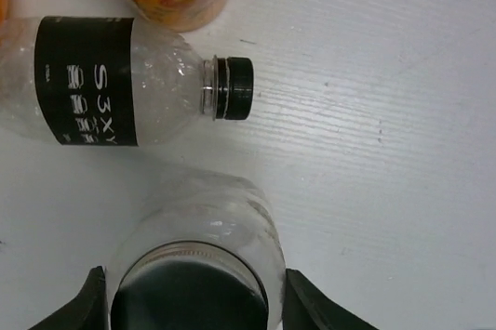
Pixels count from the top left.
the black cap at (234, 71) aperture needed: 1.7 centimetres
the black cap at (234, 71) longest visible dimension: 3.0 centimetres
distance camera to the black cap at (234, 71): 18.0 centimetres
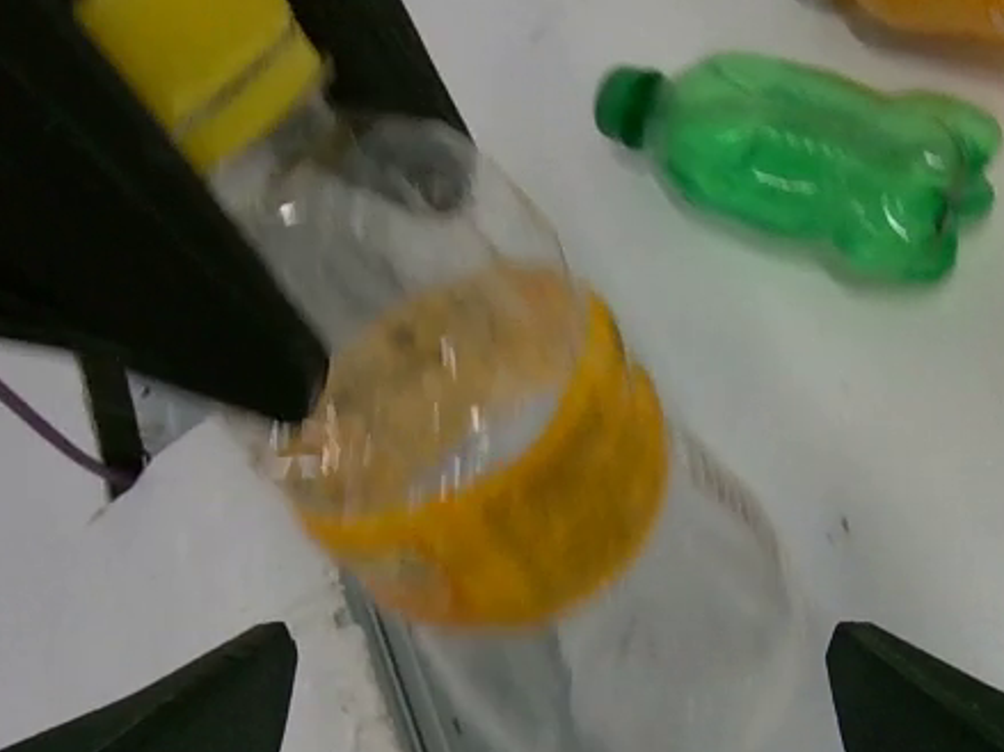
the green plastic bottle at (778, 147) aperture needed: 5.8 centimetres
the green plastic bottle at (778, 147) longest visible dimension: 15.6 centimetres
distance camera to the green plastic bottle at (778, 147): 31.9 centimetres
